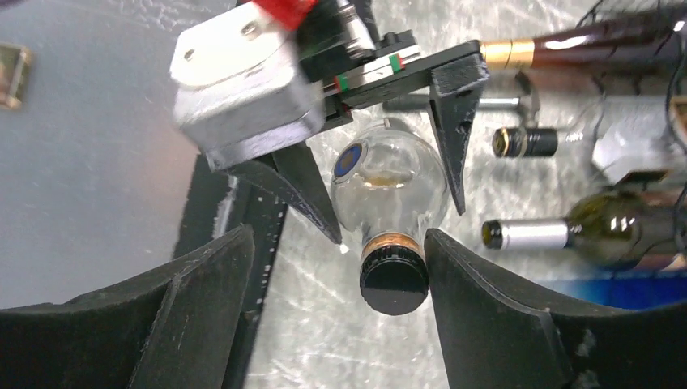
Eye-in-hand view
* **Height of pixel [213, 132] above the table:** 0.29 m
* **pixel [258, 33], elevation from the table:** 0.30 m
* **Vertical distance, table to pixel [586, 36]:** 0.06 m
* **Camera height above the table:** 0.39 m
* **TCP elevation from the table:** 0.25 m
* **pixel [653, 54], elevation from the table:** 0.06 m
